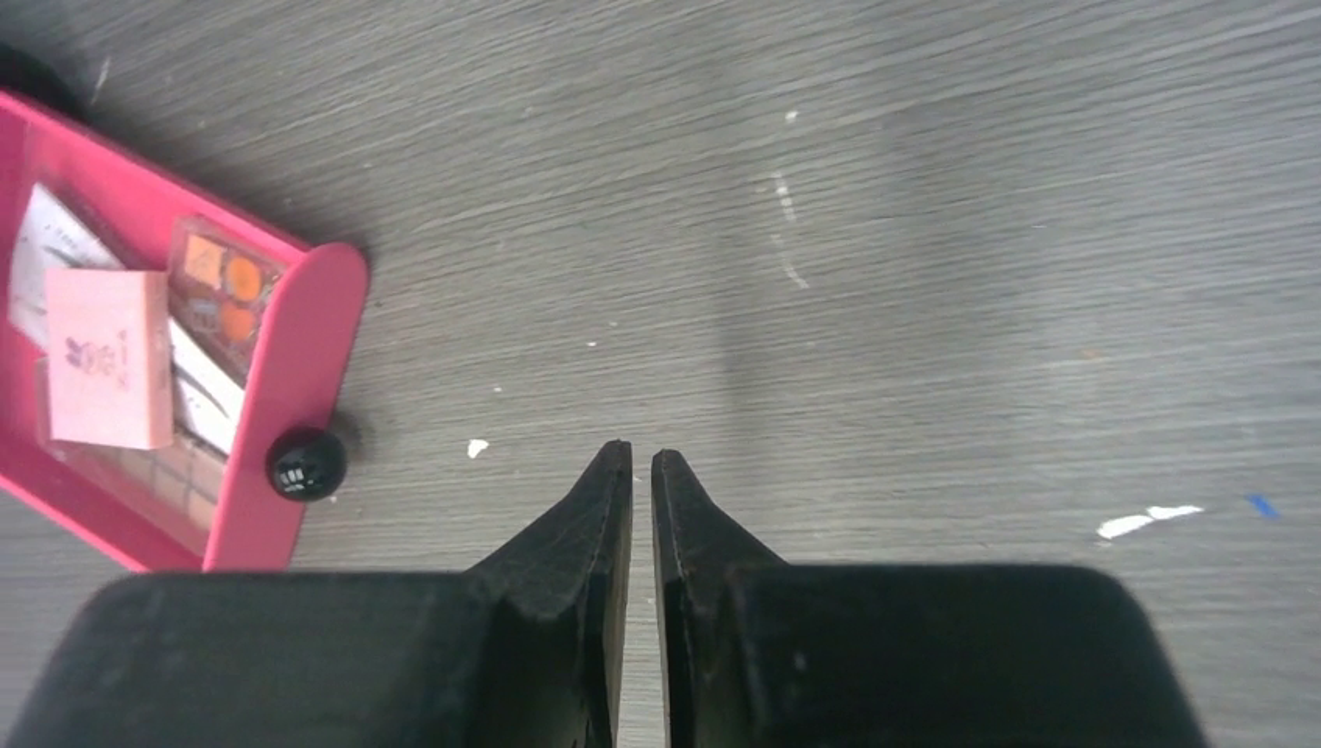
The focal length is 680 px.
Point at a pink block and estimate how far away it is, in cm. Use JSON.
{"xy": [106, 356], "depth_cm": 27.5}
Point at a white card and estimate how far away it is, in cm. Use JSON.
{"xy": [47, 251], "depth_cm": 29.3}
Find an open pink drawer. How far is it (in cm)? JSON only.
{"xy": [296, 359], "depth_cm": 25.4}
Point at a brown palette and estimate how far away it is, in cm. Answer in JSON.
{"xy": [226, 287], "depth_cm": 27.2}
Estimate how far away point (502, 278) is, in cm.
25.6
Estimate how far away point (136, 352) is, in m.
0.27
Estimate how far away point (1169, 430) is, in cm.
19.7
